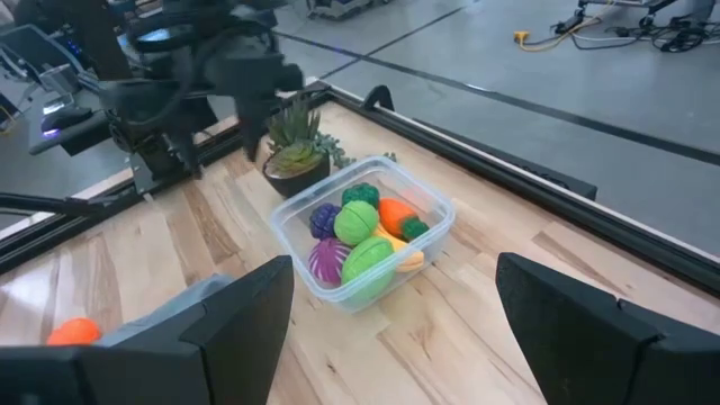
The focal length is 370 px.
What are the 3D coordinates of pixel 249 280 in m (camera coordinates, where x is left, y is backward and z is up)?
(0.026, -0.086, -0.018)

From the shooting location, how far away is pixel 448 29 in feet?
11.538

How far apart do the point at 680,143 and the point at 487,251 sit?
1.853 metres

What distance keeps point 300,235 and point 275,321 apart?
41.9 centimetres

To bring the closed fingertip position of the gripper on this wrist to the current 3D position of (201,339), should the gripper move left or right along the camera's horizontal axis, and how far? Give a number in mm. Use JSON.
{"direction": "left", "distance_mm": 37}

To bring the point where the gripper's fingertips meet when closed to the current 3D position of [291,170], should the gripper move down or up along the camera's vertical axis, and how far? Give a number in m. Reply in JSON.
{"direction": "up", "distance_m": 0.066}

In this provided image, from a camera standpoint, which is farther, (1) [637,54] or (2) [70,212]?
(1) [637,54]

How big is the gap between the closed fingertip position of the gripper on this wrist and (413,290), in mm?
297

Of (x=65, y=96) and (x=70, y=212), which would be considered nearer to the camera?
(x=70, y=212)

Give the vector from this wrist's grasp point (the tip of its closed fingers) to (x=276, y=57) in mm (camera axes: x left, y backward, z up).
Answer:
(83, -199, 143)

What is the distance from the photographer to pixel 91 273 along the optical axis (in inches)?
21.92

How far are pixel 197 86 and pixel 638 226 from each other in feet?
1.454

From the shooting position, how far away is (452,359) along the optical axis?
0.330 metres

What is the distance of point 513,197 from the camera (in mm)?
458

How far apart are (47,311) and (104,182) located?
1.051ft

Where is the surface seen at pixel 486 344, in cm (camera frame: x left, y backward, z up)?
(-11.4, -33.1, -12.8)

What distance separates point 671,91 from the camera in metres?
1.956

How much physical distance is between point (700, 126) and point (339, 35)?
3547 millimetres

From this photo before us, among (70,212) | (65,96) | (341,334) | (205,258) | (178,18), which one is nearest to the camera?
(178,18)

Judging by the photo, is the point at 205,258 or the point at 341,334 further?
the point at 205,258

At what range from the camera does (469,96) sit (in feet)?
8.135

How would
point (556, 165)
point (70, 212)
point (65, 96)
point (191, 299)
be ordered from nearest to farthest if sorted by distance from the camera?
point (191, 299), point (70, 212), point (65, 96), point (556, 165)

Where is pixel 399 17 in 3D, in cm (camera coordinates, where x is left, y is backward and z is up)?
(-44.2, -416.2, 214.2)

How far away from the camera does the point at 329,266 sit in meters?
0.401

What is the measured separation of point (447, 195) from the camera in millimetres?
492

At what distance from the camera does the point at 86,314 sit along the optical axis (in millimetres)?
492

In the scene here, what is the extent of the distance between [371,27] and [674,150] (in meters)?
3.321
